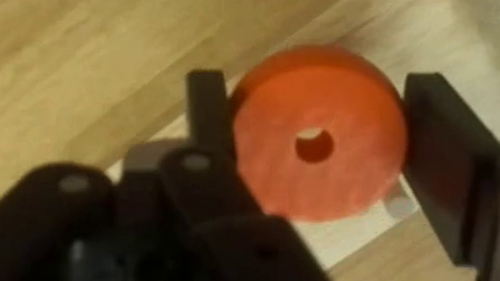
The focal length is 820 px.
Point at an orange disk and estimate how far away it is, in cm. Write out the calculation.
Position in the image: (320, 113)
Edges: (317, 45), (323, 223)
Apparent size = √((323 − 317)² + (223 − 45)²) = 178 px
Real size ≈ 3.5 cm
Depth = focal length × real size ÷ apparent size = 820 × 3.5 ÷ 178 = 16.1 cm
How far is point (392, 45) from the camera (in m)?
0.191
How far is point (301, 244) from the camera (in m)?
0.098
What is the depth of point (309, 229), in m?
0.200
